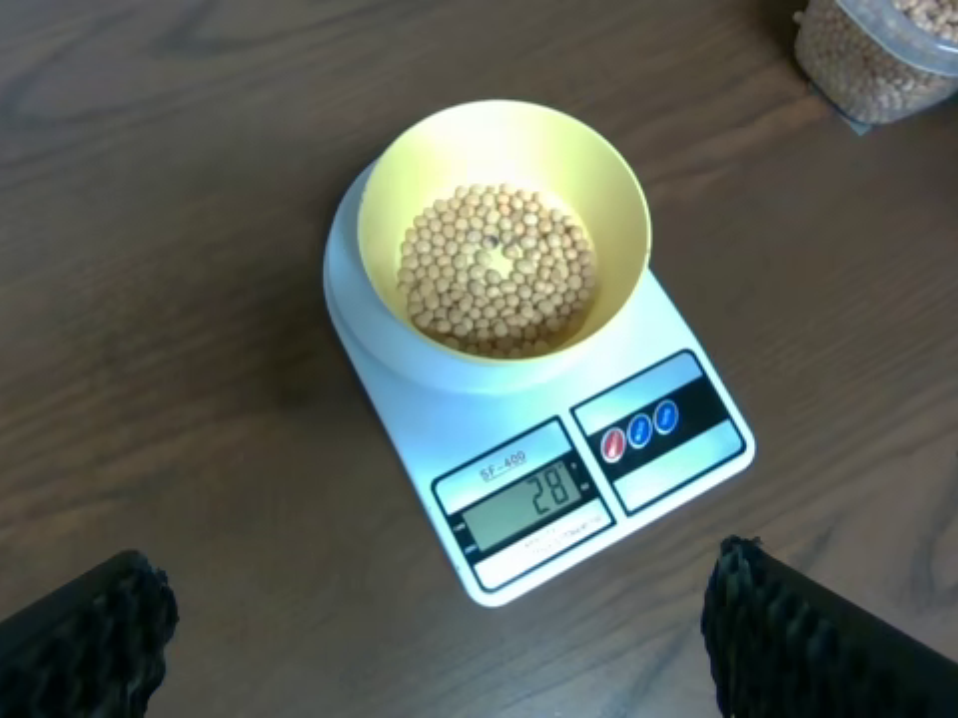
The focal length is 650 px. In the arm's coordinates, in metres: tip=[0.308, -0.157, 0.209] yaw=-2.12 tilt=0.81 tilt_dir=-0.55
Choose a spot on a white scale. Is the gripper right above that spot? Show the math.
White scale: at (551, 459)
Where the gripper would land: (435, 598)
Offset right in the image ≈ 0.052 m
Offset up in the image ≈ 0.060 m
Image right, in the arm's axes = (cos(yaw), sin(yaw)) = (cos(-2.12), sin(-2.12)) = (-0.522, -0.853)
Image up, in the arm's axes = (-sin(yaw), cos(yaw)) = (0.853, -0.522)
Move = offset right * image right + offset up * image up = 0.052 * (-0.522, -0.853) + 0.060 * (0.853, -0.522) = (0.024, -0.076) m
Goal = tip + move = (0.308, -0.157) + (0.024, -0.076) = (0.332, -0.233) m
Distance to move = sqrt(0.024^2 + (-0.076)^2) = 0.080 m
Lined up (within 0.02 m)? 0.080 >= 0.02, so no
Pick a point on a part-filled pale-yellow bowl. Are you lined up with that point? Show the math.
Part-filled pale-yellow bowl: at (495, 140)
Where the gripper would land: (435, 598)
Offset right in the image ≈ 0.025 m
Offset up in the image ≈ 0.195 m
Image right, in the arm's axes = (cos(yaw), sin(yaw)) = (cos(-2.12), sin(-2.12)) = (-0.522, -0.853)
Image up, in the arm's axes = (-sin(yaw), cos(yaw)) = (0.853, -0.522)
Move = offset right * image right + offset up * image up = 0.025 * (-0.522, -0.853) + 0.195 * (0.853, -0.522) = (0.153, -0.123) m
Goal = tip + move = (0.308, -0.157) + (0.153, -0.123) = (0.461, -0.280) m
Distance to move = sqrt(0.153^2 + (-0.123)^2) = 0.196 m
Lined up (within 0.02 m)? 0.196 >= 0.02, so no
